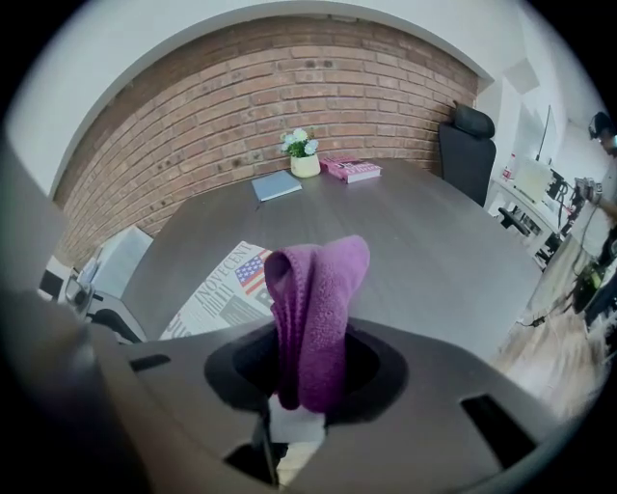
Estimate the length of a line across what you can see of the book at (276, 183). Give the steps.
Physical span ≈ 15.4 cm
Edge pixels: (254, 191), (295, 178)
Span in the image = √((295 - 254)² + (191 - 178)²) = 43 px
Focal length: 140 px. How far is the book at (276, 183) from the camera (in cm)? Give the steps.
Depth = focal length × physical span / span in the image = 140 × 15.4 / 43 = 50.1 cm
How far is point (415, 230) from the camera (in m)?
0.278
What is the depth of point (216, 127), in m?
0.455
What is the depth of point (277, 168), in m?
0.632
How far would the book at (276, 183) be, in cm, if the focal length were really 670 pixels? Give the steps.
Depth = focal length × physical span / span in the image = 670 × 15.4 / 43 = 240.0 cm
